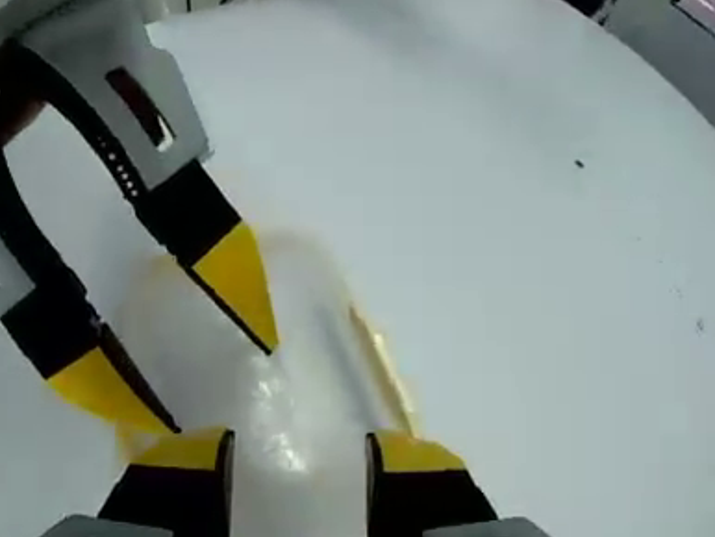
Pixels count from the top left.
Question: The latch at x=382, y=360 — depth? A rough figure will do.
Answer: It's about 23 cm away.

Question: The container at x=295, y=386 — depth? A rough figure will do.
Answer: It's about 21 cm away.

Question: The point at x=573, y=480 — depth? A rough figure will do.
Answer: It's about 20 cm away.

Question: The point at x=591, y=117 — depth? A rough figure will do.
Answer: It's about 42 cm away.

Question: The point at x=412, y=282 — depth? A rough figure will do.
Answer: It's about 26 cm away.

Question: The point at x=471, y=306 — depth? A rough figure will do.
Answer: It's about 26 cm away.

